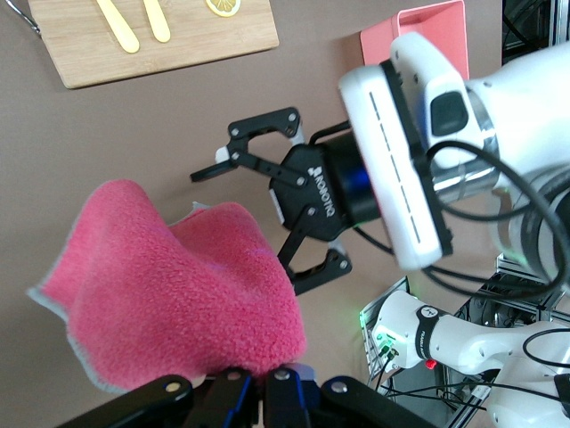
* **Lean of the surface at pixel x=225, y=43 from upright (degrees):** 89°
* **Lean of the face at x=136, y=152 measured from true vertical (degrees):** 90°
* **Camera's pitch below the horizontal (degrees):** 52°
